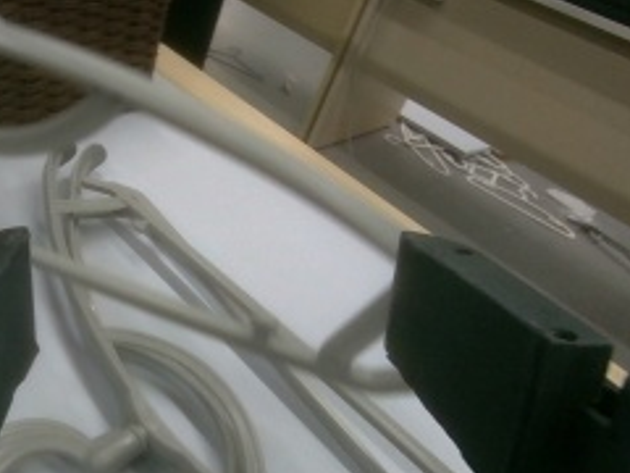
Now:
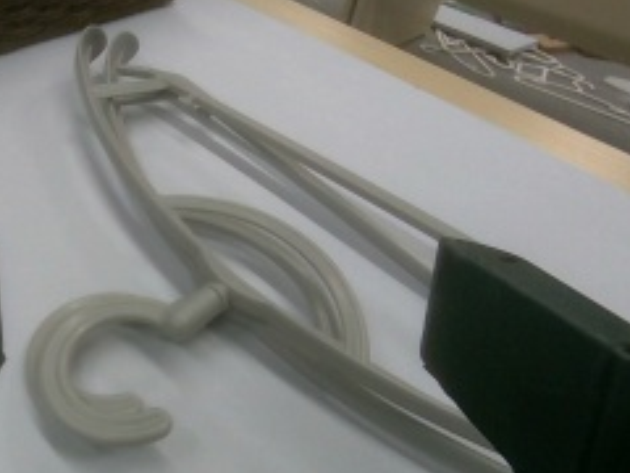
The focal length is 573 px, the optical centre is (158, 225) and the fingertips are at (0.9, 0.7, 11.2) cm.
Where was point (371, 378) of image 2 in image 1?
out of view
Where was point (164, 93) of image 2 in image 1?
[121, 212]
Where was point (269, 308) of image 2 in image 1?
[180, 456]
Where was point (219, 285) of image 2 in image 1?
[139, 428]
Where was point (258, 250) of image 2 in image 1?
[185, 389]
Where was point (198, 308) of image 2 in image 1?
[118, 449]
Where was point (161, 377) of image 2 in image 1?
out of view
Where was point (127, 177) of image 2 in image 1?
[74, 301]
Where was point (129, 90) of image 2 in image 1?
[90, 208]
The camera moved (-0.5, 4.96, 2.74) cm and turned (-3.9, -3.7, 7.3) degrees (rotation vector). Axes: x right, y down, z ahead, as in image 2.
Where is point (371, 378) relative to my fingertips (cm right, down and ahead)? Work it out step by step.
Match in image 1: out of view, so can't triangulate
Depth by eye ≈ 21.2 cm
Right of the camera = (x - centre x) * depth / focal length = (371 - 158) * 21.2 / 573 = 7.9 cm
Down from the camera = (y - centre y) * depth / focal length = (378 - 225) * 21.2 / 573 = 5.7 cm
Offset = (right, down, depth) - fingertips = (7.9, 5.7, 21.2) - (0.9, 0.7, 11.2) = (7.0, 5.0, 10.0) cm
Between the fingers? no
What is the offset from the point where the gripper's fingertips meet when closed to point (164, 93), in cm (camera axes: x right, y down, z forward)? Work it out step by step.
Match in image 1: (121, 212)
Lens distortion: small
Corrected for the turn = (121, 212) rotated by (3.9, 3.7, -7.3) degrees = (154, 175)
Disparity in y = 175 - 93 = 82 px
Pixels from centre = 175 - 225 = -50 px
Depth = (focal length * move down - pixels from centre * move ahead) / disparity = (573 * 4.96 - (-50) * 2.74) / 82 = (2842.08 - (-137)) / 82 = 2979.08 / 82 = 36.3 cm
Right of the camera = (x - centre x) * depth / focal length = (164 - 158) * 36.3 / 573 = 0.4 cm
Down from the camera = (y - centre y) * depth / focal length = (93 - 225) * 36.3 / 573 = -8.4 cm
Offset = (right, down, depth) - fingertips = (0.4, -8.4, 36.3) - (0.9, 0.7, 11.2) = (-0.5, -9.1, 25.1) cm
Between the fingers? no
